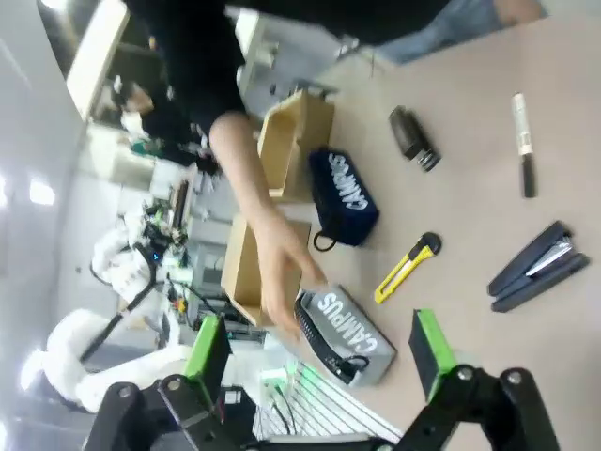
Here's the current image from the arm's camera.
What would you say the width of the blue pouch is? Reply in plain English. Side to side, the width of the blue pouch is about 0.099 meters.
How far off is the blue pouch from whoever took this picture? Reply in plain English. The image puts the blue pouch at a depth of 0.552 meters.
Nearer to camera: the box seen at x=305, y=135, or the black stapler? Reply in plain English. In this photo, of the box seen at x=305, y=135 and the black stapler, the one closer to the camera is the black stapler.
